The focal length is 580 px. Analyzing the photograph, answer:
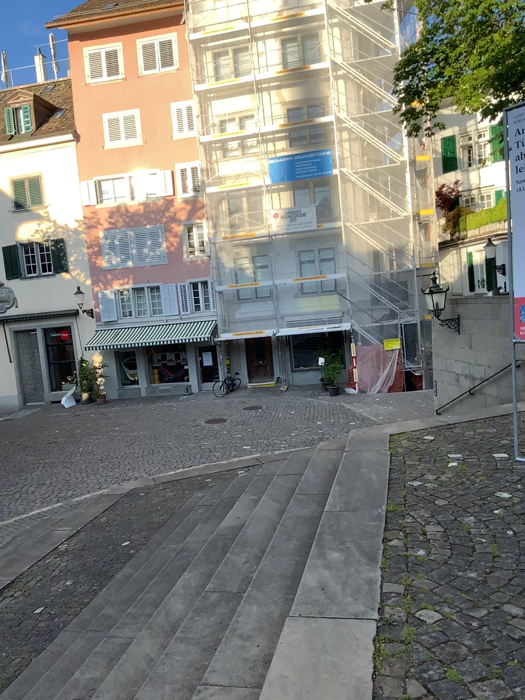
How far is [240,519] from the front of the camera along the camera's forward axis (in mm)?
4586

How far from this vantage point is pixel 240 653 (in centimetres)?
241

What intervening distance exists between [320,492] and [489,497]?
121 centimetres

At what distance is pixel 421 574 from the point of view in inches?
107

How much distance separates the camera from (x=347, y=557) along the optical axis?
2922 mm

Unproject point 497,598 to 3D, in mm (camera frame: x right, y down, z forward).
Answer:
(991, 1076, 2447)

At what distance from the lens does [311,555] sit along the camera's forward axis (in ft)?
9.83

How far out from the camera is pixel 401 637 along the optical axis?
2217 millimetres

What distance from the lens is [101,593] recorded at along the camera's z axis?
473 cm

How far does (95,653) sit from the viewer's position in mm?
3404

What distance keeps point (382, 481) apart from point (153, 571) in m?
1.91

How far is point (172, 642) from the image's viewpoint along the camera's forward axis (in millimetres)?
2947

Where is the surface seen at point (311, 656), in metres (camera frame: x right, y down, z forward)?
(0.18, 1.13, 2.10)

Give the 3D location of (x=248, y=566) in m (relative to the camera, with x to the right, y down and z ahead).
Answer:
(-0.07, 1.32, 3.44)
